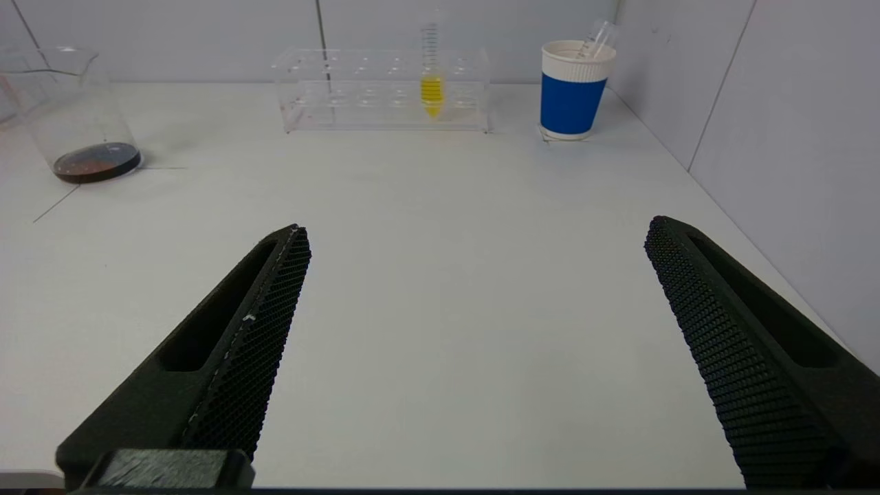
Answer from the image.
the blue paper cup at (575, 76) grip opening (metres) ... 0.06
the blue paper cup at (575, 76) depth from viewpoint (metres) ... 0.45
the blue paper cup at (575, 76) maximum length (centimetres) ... 11
